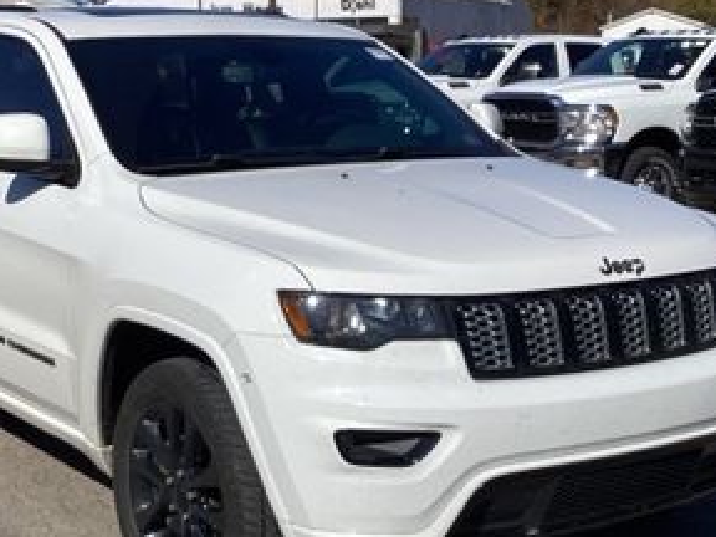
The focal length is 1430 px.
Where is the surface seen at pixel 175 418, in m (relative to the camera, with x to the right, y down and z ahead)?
(-0.53, 0.44, 4.14)

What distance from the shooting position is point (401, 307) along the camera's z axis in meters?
3.72

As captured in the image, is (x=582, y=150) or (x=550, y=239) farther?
(x=582, y=150)

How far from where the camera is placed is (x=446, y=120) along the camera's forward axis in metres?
5.55

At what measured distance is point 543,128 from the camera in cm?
1356

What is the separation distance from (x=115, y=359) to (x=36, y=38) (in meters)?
1.39

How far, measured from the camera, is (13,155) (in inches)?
178

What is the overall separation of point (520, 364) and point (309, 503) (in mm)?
676

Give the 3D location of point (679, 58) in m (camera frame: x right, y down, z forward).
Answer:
(3.29, -2.14, 14.95)

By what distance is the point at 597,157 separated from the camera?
1339 centimetres

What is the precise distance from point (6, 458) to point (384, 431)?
9.12 ft

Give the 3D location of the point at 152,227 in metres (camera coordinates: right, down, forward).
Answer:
(-0.61, -0.12, 4.24)

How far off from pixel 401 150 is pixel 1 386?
1.70m

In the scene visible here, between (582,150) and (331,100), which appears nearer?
(331,100)

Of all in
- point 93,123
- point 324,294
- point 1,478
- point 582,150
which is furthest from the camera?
point 582,150

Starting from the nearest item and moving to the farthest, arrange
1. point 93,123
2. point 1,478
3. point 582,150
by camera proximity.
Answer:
point 93,123
point 1,478
point 582,150

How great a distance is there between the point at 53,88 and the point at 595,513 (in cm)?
238

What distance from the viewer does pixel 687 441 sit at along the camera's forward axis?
160 inches

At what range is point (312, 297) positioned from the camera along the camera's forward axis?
372cm

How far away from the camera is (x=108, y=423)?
4.52 meters

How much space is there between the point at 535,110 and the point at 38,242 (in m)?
9.37

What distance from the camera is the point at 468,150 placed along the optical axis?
535 centimetres

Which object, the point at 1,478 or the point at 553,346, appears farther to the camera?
the point at 1,478
